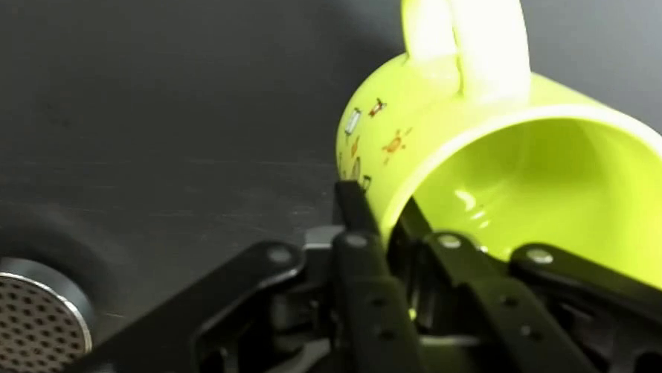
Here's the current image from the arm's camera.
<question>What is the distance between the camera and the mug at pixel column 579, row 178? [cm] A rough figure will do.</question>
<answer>~19 cm</answer>
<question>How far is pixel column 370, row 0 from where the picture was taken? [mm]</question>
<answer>~258 mm</answer>
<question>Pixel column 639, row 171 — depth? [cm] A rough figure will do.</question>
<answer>~16 cm</answer>
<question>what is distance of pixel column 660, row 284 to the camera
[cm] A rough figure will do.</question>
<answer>~16 cm</answer>
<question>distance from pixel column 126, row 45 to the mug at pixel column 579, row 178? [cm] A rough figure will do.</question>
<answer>~21 cm</answer>
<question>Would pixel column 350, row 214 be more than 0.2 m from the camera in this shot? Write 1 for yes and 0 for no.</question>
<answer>0</answer>
